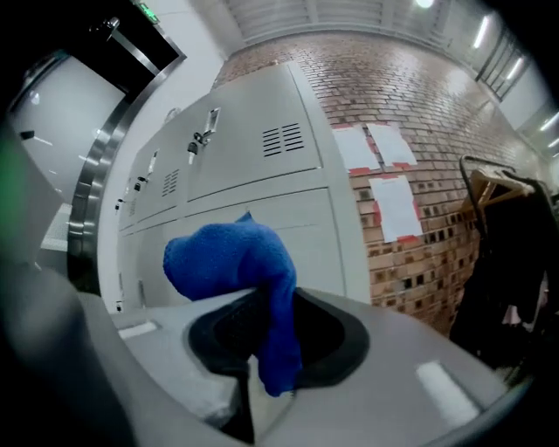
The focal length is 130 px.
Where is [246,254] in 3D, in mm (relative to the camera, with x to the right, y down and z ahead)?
(-24, 23, 92)

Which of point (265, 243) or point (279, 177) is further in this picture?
point (279, 177)

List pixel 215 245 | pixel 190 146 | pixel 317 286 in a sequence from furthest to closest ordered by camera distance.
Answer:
pixel 190 146
pixel 317 286
pixel 215 245

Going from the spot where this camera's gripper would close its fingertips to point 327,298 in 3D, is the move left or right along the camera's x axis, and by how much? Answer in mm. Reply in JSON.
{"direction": "right", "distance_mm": 39}

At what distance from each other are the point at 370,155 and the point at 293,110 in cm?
56.4

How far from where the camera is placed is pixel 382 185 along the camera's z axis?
1.692ft

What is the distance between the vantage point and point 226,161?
224 mm

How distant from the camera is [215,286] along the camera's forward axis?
8.2 cm

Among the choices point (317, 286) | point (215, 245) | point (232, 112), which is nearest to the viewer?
point (215, 245)

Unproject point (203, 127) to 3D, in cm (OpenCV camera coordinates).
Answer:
(-20.3, -25.4, 27.6)

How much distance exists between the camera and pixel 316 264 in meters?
0.155

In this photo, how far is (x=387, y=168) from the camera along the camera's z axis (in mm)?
519

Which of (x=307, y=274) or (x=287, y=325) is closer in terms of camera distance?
(x=287, y=325)

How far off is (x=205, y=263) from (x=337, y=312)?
8.8cm

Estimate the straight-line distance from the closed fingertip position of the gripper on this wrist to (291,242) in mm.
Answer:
70

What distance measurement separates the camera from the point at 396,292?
42.4 cm

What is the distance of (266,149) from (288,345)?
0.258m

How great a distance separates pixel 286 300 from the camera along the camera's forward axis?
0.095 meters

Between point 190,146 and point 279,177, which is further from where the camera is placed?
point 190,146

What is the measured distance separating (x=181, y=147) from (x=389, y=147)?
0.907 meters

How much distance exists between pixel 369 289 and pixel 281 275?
119 millimetres

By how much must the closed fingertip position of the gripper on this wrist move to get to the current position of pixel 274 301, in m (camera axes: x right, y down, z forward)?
(0.002, 0.009, -0.012)

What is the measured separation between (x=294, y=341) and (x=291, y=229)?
12.4 centimetres

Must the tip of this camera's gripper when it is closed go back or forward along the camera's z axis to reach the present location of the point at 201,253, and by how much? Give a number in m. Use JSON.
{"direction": "back", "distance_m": 0.023}

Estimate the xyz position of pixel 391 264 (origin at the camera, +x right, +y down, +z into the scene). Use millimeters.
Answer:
(476, 182, 452)

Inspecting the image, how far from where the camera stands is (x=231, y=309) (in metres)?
0.061

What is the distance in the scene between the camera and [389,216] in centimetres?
48.8
